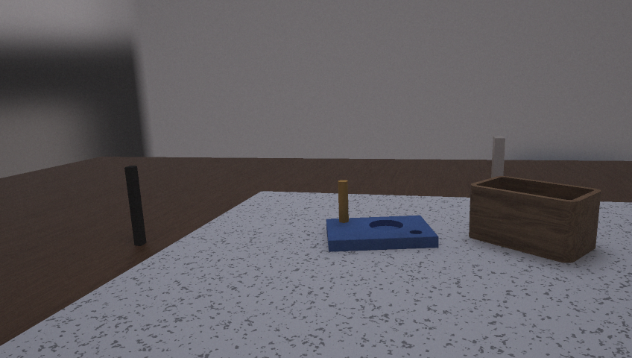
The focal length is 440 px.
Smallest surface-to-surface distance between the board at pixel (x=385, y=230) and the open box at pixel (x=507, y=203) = 41 millimeters
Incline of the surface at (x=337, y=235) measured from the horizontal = 0 degrees
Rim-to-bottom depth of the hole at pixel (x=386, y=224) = 7 millimeters
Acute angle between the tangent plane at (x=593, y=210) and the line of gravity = 0 degrees
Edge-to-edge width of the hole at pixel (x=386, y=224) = 38 millimeters
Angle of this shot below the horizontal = 12 degrees
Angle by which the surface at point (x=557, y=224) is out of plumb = 0 degrees
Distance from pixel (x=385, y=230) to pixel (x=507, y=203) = 129 millimeters
